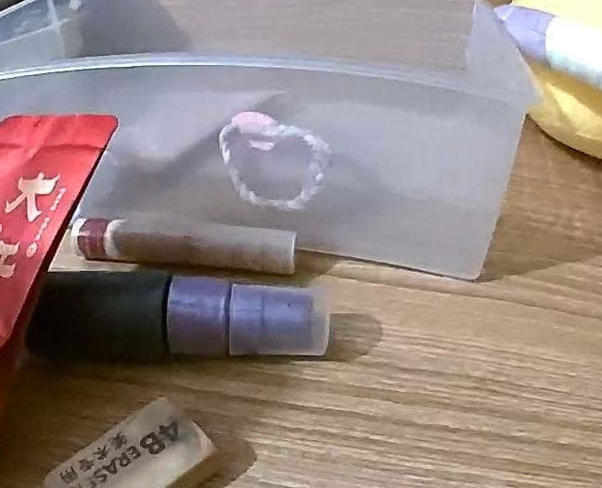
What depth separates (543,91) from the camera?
0.262 m

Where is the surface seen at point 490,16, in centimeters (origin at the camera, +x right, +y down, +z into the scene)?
(9.3, -11.2, 24.5)

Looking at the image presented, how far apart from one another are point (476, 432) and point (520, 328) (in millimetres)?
49

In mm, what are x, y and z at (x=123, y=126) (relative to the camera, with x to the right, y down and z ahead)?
(-59, -43, 188)

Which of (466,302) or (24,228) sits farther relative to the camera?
(466,302)

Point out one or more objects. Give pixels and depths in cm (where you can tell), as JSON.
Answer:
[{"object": "purple-capped marker", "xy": [186, 318], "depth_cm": 15.4}, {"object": "eraser", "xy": [136, 460], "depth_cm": 12.5}, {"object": "clear plastic bin", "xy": [378, 153]}]

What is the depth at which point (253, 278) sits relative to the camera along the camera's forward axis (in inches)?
7.75

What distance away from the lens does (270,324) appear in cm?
15.8

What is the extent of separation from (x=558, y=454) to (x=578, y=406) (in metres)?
0.021

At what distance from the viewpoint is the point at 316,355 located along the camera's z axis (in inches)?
6.59

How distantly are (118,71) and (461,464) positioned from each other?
156 mm

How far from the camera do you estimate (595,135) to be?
254 millimetres

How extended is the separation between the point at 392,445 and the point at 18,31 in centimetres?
29.8

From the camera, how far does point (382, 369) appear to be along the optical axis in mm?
165

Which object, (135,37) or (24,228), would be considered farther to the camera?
(135,37)

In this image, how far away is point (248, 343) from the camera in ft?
0.519

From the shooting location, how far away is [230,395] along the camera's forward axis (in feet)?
0.509

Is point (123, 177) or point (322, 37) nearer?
point (123, 177)
